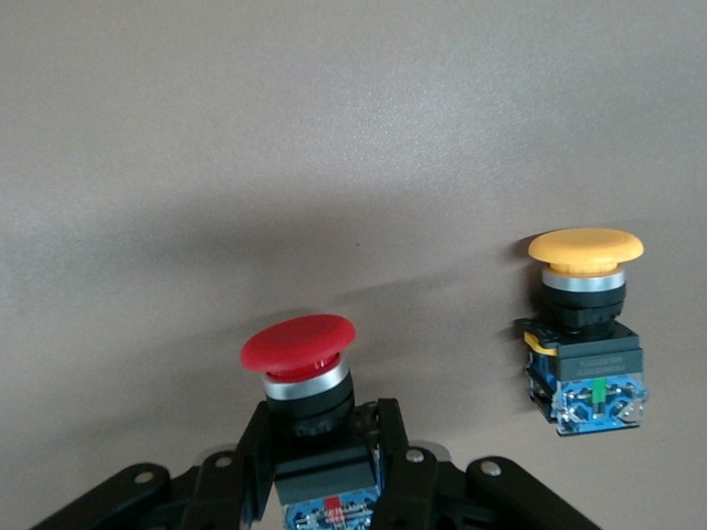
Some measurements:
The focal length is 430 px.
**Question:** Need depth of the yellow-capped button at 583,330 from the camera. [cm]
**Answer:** 16.5

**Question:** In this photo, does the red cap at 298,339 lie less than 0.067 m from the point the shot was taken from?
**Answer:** No

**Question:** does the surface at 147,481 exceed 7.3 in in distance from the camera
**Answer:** No

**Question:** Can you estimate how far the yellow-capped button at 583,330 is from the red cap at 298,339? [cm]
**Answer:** 11.0

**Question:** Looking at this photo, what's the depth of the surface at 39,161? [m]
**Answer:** 0.171

